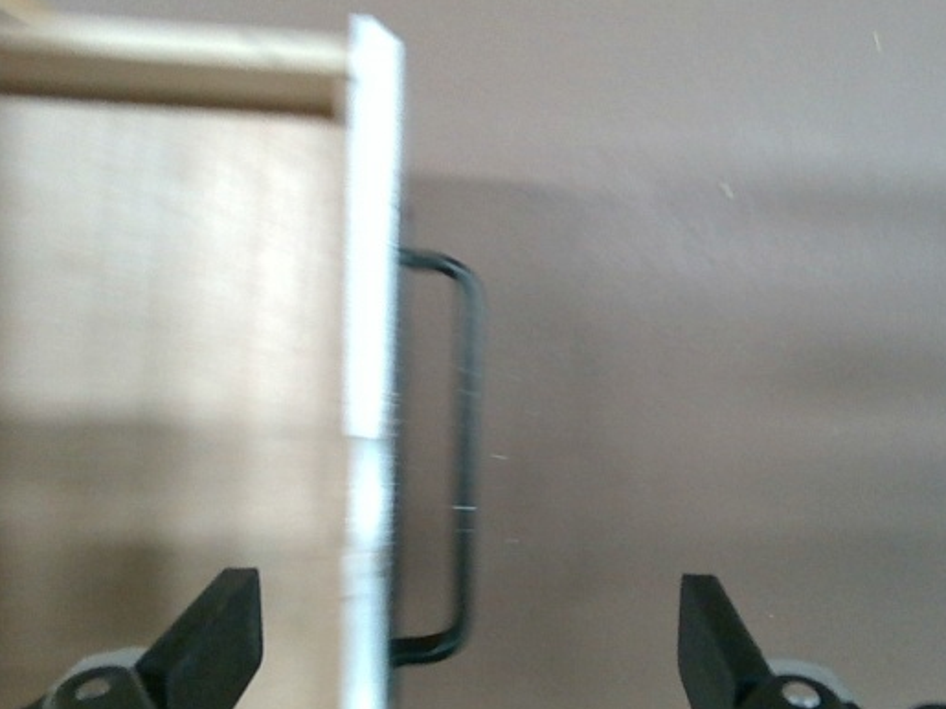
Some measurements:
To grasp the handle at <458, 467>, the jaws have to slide left.
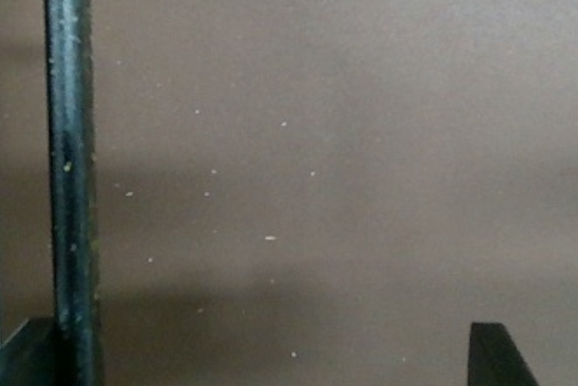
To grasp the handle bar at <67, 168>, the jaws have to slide left.
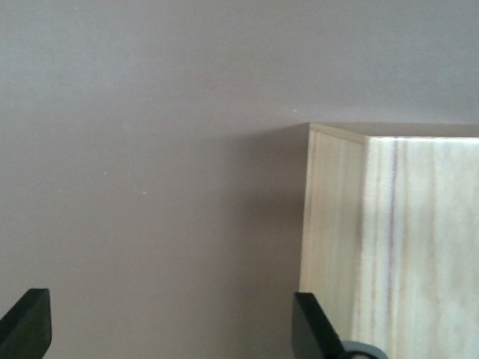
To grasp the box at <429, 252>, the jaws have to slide right.
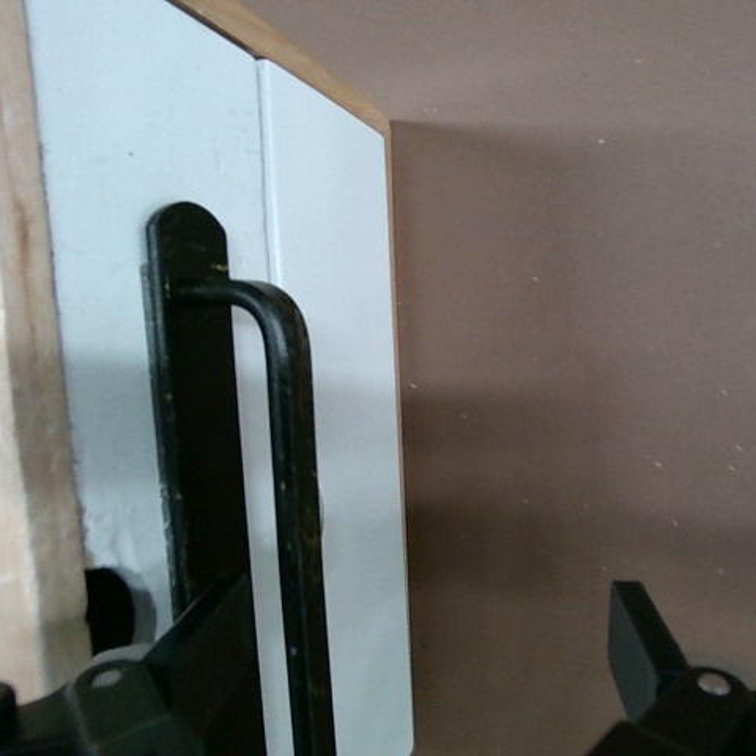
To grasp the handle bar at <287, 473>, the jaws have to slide left.
